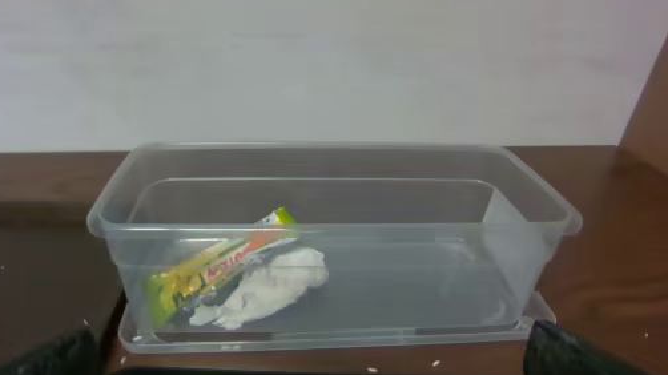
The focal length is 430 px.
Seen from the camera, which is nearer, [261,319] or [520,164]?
[261,319]

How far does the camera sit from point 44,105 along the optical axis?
1.772ft

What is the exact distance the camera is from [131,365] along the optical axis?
0.902 feet

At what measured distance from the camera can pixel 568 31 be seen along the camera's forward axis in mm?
604

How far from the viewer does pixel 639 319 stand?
358 mm

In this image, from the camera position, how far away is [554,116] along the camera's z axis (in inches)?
26.06

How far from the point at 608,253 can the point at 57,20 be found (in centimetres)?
65.8

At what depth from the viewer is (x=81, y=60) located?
0.523 meters

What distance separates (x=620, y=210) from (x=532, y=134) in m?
0.188

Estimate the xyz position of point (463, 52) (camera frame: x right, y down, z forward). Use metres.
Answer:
(0.172, -0.180, 0.595)

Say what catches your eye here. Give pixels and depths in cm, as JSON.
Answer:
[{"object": "tub", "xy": [334, 238], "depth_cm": 27.0}]

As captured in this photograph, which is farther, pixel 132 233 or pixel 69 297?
pixel 69 297

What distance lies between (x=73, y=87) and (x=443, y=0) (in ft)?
1.587

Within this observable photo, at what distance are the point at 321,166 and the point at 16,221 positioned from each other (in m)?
0.313

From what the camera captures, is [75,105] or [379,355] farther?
[75,105]

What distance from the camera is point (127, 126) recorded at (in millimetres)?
570

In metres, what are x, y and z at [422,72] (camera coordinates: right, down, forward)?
(0.118, -0.155, 0.599)

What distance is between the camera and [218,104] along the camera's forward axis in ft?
1.891
